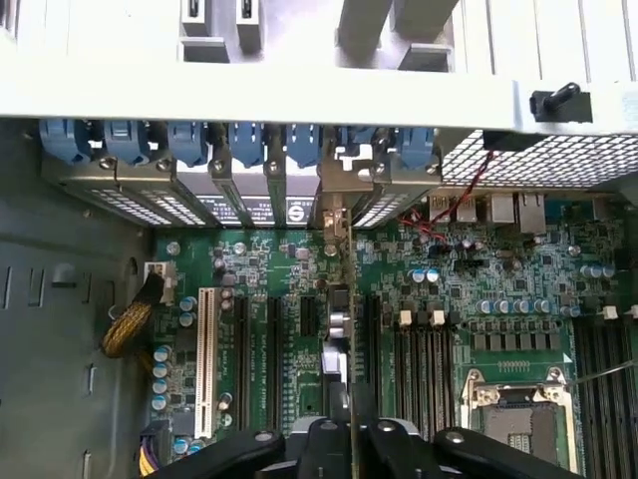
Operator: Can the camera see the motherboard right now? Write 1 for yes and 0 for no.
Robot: 1
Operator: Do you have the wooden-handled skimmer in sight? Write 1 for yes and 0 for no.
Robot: 0
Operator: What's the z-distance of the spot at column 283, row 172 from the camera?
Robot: Depth: 14.9 cm.
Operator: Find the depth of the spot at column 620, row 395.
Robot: 26.0 cm or so.
